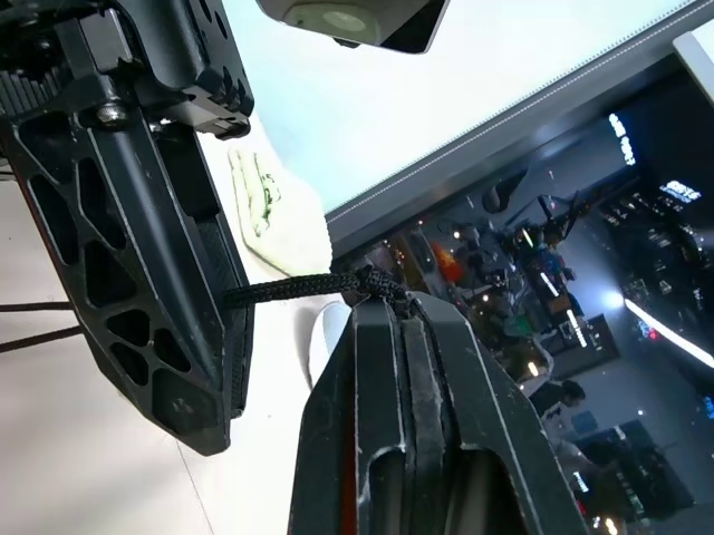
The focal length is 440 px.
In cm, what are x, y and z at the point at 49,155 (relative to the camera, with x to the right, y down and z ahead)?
(-5.9, -2.2, 8.5)

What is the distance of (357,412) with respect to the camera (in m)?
0.061

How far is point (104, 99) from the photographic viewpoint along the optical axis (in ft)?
0.272

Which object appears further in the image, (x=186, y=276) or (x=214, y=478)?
(x=214, y=478)

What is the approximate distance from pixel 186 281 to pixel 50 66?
0.049m

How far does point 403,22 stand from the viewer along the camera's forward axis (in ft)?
0.398

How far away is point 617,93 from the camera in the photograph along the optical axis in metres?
0.693

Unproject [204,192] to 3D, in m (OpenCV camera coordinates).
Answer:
(-0.041, -0.021, 0.123)

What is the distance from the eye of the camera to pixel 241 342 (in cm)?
11.6

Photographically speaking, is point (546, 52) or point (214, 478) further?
point (546, 52)

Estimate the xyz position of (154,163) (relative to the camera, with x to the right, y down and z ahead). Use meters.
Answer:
(-0.041, -0.022, 0.091)

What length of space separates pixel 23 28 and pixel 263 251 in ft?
1.267

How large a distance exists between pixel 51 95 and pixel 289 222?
0.421 m

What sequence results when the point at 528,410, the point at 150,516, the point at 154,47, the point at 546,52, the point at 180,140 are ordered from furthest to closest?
the point at 546,52 → the point at 150,516 → the point at 180,140 → the point at 154,47 → the point at 528,410

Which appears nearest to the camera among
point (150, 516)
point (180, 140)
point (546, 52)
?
point (180, 140)

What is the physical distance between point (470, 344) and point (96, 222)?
0.073 metres

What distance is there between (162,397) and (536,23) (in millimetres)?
819

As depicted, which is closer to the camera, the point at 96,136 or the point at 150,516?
the point at 96,136

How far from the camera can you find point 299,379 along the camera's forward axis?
43.3 centimetres

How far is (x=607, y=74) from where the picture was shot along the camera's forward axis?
69.3 centimetres

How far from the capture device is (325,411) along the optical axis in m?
0.064

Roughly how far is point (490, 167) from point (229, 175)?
1.571 ft

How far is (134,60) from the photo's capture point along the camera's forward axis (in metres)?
0.085
